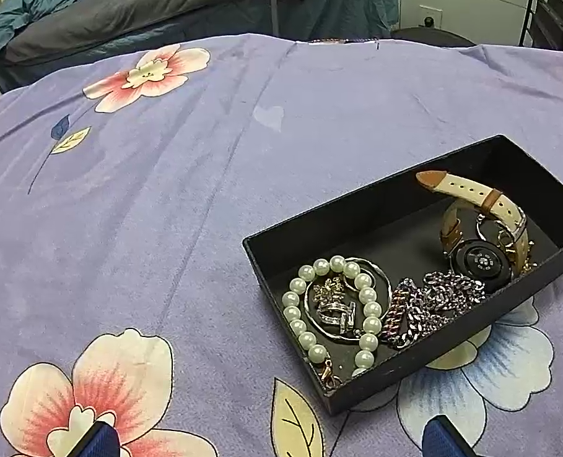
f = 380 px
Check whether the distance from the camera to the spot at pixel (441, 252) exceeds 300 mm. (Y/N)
N.
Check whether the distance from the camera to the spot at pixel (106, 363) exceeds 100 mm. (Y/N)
Y.
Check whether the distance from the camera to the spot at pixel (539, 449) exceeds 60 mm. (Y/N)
Y.
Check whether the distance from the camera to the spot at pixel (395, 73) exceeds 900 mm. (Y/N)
N.
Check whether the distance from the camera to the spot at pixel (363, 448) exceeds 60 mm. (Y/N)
Y.
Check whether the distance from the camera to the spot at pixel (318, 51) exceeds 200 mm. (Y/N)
Y.
